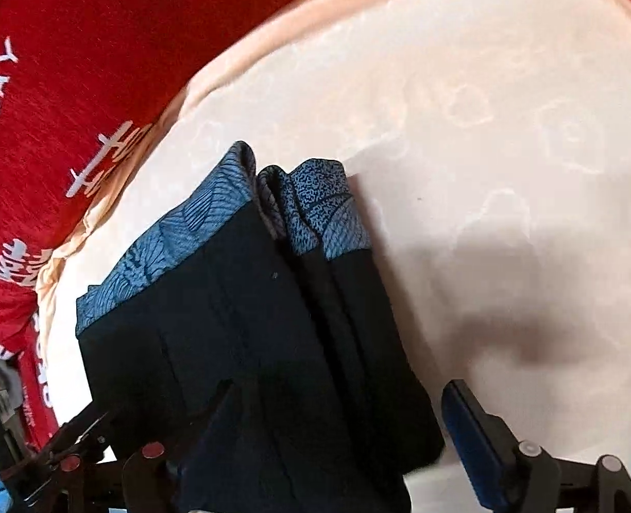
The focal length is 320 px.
Query: What is the direct line distance between the point at column 531, row 89 and the point at column 340, row 323? (in inches) Return JSON.
Result: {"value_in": 7.4}
Query: Range to the point at column 95, row 283? (in inches) Return JSON.
Result: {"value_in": 15.5}
Query: Can you tell how far the point at column 493, row 249 is from the camera? (in inches) Return JSON.
Result: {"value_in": 6.2}
Query: More than 10 inches between the camera and the point at column 531, row 89? Return JSON.
Result: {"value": false}
Query: How far is the point at column 395, row 275 beyond the point at column 340, row 323 as seen from the camera? (in inches) Return JSON.
Result: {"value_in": 1.7}
Query: Give me the range from the camera to the point at column 517, row 204. (in inches) Return JSON.
Result: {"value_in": 6.0}
